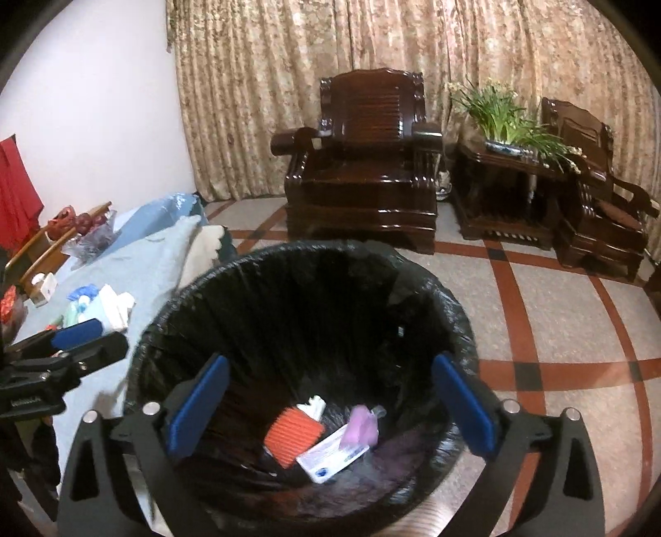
1. From this vantage point, how far off is the pink wrapper at pixel (364, 426)? Roughly is fine. Spell it out.
thirty-three centimetres
2. Depth-wise, which is further back, the white card packet at pixel (331, 452) or the spot at pixel (225, 204)?
the spot at pixel (225, 204)
3. What's the camera depth reading for the spot at pixel (512, 376)? Roughly is fine. Spell it out.
sixty-two centimetres
4. From where the camera stands, is the potted plant at pixel (504, 124) or the white crumpled packet at pixel (114, 304) closer?
the white crumpled packet
5. Work out how far the black liner at pixel (289, 253) is from the camera's viewpoint. Roughly is fine. Spell it out.
thirty-three centimetres
6. Is it the dark wooden armchair at pixel (364, 165) or the spot at pixel (222, 349) that's closer to the camera?
the spot at pixel (222, 349)
